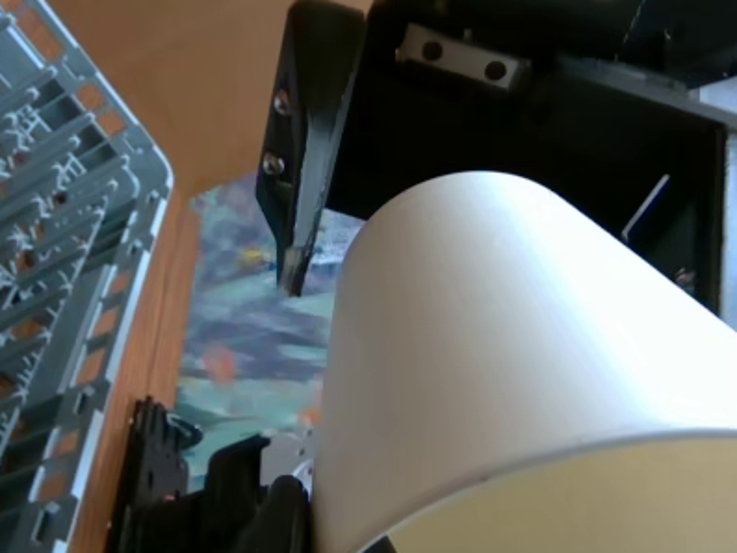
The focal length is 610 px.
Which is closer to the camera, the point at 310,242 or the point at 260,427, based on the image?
the point at 310,242

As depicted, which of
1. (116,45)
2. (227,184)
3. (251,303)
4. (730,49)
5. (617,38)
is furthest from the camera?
(251,303)

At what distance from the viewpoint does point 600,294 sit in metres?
0.085

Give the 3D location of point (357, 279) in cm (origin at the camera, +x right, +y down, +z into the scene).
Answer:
(-0.2, 0.1, 11.6)

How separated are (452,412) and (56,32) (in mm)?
644

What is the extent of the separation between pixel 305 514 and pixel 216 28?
0.767m

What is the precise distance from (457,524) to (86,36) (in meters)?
0.797

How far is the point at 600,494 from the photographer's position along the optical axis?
0.117 metres

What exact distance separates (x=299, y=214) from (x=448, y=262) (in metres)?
0.049

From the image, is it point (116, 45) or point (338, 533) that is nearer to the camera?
point (338, 533)

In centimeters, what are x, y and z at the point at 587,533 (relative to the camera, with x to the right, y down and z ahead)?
(4.1, 4.8, 11.6)

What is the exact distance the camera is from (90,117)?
1.980ft

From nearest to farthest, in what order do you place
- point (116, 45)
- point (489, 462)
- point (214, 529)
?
point (489, 462) < point (214, 529) < point (116, 45)

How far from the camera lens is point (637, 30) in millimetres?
240

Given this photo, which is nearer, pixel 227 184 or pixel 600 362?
pixel 600 362

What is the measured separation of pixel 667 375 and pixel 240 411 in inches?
49.04

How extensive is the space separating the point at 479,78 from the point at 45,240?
491mm

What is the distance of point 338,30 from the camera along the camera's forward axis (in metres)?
0.159

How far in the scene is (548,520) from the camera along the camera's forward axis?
11.9 cm

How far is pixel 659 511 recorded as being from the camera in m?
0.110

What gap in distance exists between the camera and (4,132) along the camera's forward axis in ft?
1.778

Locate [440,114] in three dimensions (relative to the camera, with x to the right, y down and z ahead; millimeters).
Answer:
(22, -51, 195)

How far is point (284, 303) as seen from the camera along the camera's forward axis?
3.497 feet
